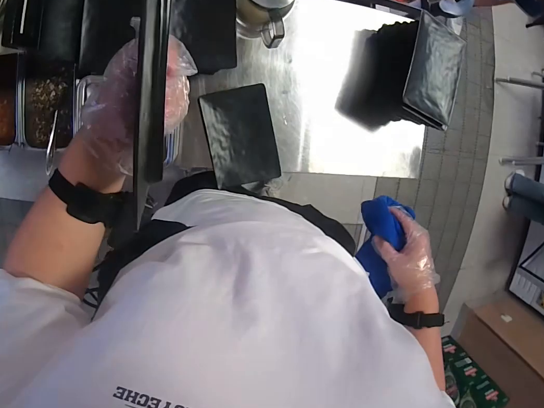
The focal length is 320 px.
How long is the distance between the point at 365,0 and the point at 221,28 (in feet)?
1.95

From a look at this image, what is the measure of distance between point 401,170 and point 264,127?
14.60 inches

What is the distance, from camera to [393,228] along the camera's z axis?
0.52 m

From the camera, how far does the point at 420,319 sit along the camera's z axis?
450mm

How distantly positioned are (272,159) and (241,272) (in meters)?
0.38

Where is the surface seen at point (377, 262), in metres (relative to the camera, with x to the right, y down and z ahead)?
(0.183, 0.102, 0.525)

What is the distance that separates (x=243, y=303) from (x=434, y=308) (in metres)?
0.36

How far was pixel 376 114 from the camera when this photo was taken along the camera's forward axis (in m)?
0.73

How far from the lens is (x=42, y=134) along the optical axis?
0.60 m

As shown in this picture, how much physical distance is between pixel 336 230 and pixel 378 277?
0.491ft

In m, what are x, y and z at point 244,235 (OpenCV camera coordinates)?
(-0.031, 0.036, 0.366)

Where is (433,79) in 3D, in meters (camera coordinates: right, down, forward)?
(0.329, -0.228, 0.542)

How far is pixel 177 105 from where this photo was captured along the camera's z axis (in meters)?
0.26

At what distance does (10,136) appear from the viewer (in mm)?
604

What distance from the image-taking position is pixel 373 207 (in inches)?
21.49

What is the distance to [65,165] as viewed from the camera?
271mm

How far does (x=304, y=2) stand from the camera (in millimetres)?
1375
